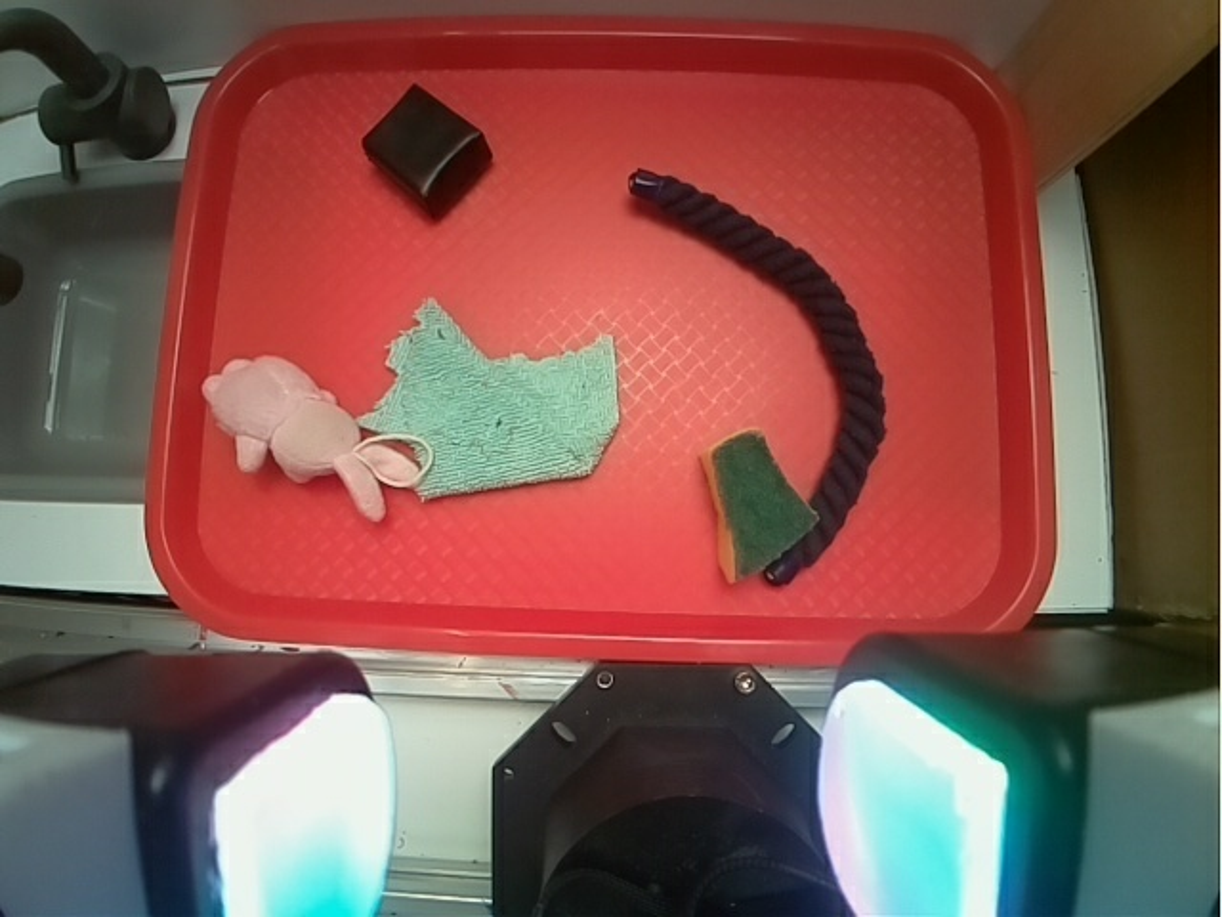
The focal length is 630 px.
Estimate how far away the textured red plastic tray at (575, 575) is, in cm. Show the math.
Actual span: about 41.1 cm
Edge pixels: (166, 324), (1046, 354)
Span in pixels = sqrt((1046 - 166)^2 + (354 - 324)^2) = 881 px
Depth = focal length * actual span / span in pixels = 630 * 41.1 / 881 = 29.4 cm
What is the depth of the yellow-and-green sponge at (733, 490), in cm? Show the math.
Actual span: about 5.4 cm
Edge pixels: (708, 453), (779, 557)
Span in pixels = sqrt((779 - 708)^2 + (557 - 453)^2) = 126 px
Depth = focal length * actual span / span in pixels = 630 * 5.4 / 126 = 27.0 cm
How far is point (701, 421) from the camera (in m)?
0.29
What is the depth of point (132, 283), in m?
0.31
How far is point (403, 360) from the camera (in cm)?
29.1
